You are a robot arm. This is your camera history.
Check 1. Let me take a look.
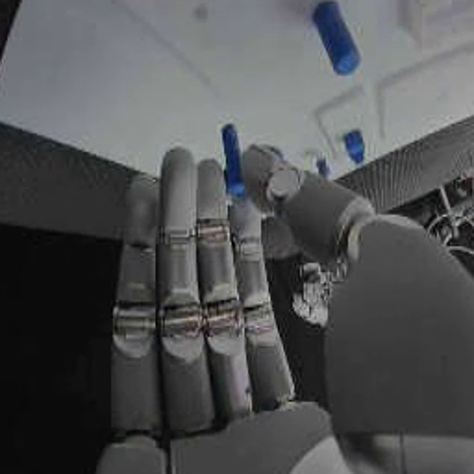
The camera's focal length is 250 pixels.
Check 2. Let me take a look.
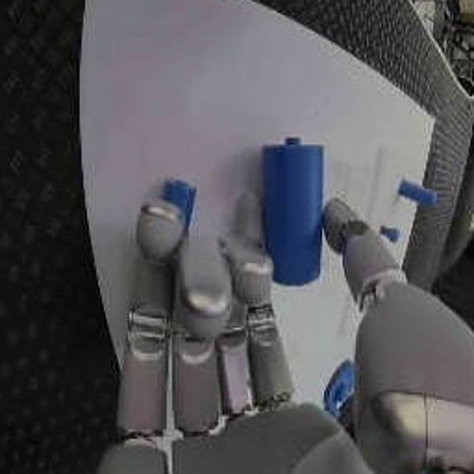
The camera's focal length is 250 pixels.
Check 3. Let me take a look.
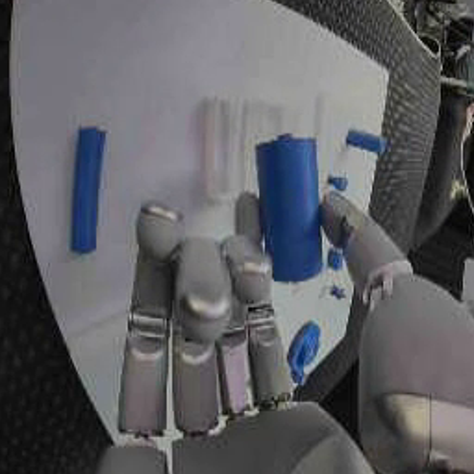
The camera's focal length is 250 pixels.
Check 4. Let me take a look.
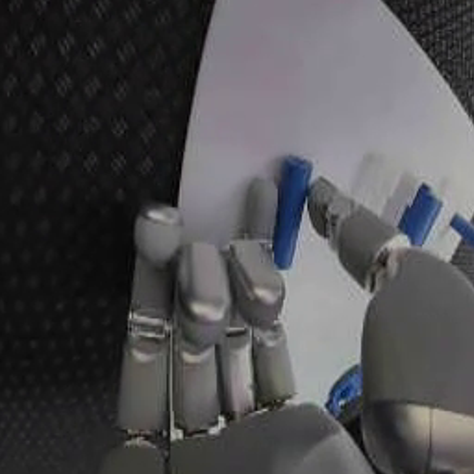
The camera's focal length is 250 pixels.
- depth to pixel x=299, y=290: 17 centimetres.
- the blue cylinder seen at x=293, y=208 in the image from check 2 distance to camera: 13 centimetres.
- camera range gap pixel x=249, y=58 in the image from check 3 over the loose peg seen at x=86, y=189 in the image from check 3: 5 centimetres.
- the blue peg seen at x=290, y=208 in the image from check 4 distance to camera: 13 centimetres.
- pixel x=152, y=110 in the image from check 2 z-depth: 11 centimetres.
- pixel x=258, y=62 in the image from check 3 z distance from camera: 17 centimetres.
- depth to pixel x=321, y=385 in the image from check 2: 28 centimetres.
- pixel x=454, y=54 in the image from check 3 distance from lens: 101 centimetres.
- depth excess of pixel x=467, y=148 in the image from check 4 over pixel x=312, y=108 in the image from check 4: 6 centimetres.
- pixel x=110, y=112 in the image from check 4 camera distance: 9 centimetres.
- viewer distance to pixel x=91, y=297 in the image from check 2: 12 centimetres.
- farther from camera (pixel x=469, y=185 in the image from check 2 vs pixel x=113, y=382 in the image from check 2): Pixel x=469, y=185 in the image from check 2.
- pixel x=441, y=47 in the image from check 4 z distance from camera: 12 centimetres.
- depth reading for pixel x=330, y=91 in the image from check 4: 12 centimetres.
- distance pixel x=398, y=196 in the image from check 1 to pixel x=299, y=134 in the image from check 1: 47 centimetres.
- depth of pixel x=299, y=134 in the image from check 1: 25 centimetres.
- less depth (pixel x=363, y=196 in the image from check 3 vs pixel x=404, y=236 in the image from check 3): Pixel x=363, y=196 in the image from check 3.
